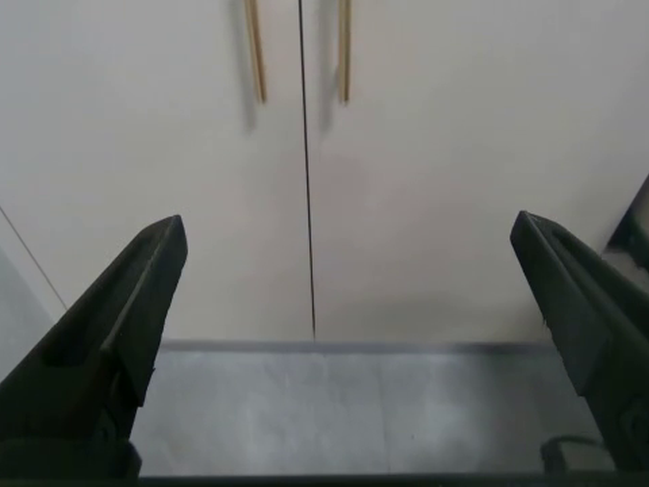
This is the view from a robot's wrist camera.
**Can you tell how far the cabinet doors at pixel <300, 149> is from the camera? Use a full sentence.**
In camera coordinates, the cabinet doors at pixel <300, 149> has a depth of 50.6cm.

**Work out how far pixel <454, 229> is from the camera's viewpoint. Use a full sentence.**
Pixel <454, 229> is at a depth of 59.6cm.

**whats closer to the camera pixel <203, 156> or pixel <350, 282>
Use a full sentence.**
Of the two, pixel <203, 156> and pixel <350, 282>, the one nearest the camera is pixel <203, 156>.

